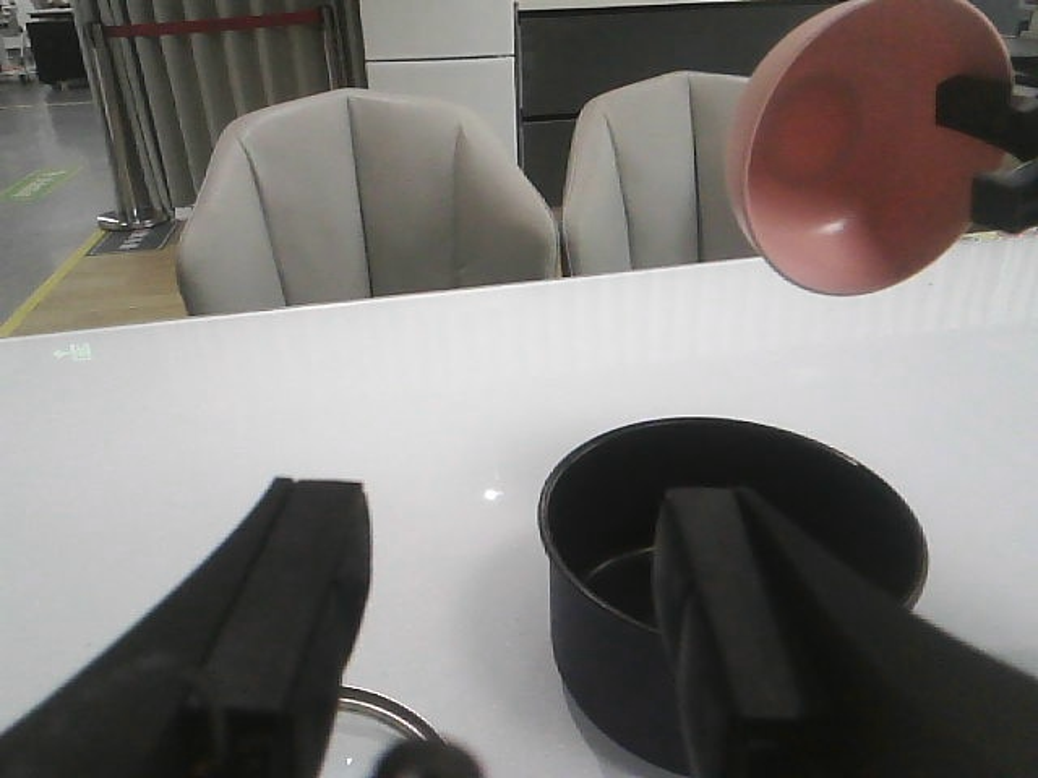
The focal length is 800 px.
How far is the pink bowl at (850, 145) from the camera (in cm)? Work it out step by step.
Real span ≈ 12.2 cm
Opposite edges: (730, 146), (991, 146)
Span in pixels = 991 − 730 = 261 px
Depth = focal length × real span / span in pixels = 800 × 12.2 / 261 = 37.4 cm
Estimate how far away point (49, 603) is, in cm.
45.4
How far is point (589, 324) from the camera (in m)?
0.77
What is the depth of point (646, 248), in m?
1.15
